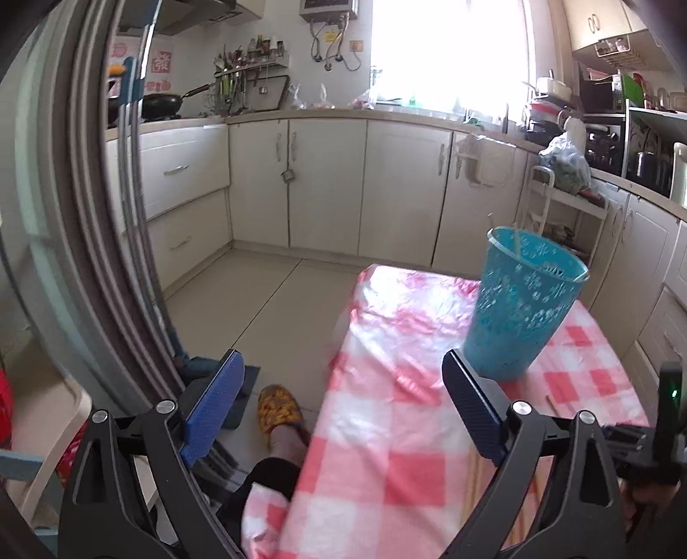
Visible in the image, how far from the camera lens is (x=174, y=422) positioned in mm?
60

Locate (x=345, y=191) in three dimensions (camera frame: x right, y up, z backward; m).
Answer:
(0.017, 0.410, -1.184)

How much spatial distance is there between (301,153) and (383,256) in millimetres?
644

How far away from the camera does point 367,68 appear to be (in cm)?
126.8

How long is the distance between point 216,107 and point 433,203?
61.86 inches

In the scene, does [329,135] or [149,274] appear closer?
[149,274]

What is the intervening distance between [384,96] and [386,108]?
0.326ft

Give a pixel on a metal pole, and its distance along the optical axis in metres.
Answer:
(128,214), 0.311 metres

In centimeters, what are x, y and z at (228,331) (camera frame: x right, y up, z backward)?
(-43.2, -19.9, -93.2)

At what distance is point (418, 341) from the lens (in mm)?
331

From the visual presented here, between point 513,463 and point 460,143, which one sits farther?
point 460,143

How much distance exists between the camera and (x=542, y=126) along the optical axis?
1029mm

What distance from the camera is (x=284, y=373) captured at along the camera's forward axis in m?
0.792

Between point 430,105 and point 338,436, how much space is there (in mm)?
1783

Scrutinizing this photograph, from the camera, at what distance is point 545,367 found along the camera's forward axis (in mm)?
279

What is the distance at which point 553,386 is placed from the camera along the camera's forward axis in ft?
0.816

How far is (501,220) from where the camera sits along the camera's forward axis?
1050 millimetres

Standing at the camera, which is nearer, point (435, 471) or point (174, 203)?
point (435, 471)
